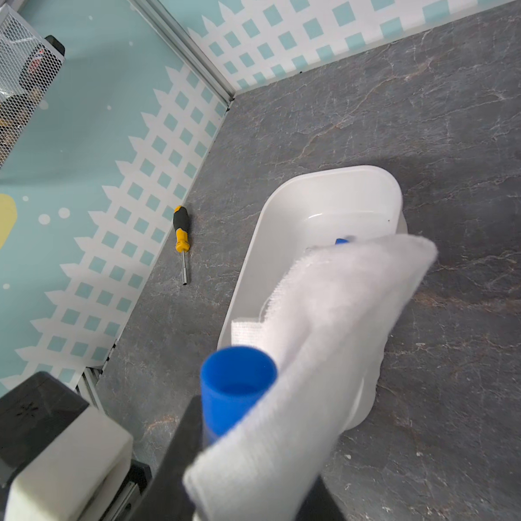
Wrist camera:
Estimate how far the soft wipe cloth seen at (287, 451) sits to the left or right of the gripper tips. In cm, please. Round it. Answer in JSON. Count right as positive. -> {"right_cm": 1}
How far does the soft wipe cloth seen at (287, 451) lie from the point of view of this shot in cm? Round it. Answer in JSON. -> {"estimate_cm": 6}
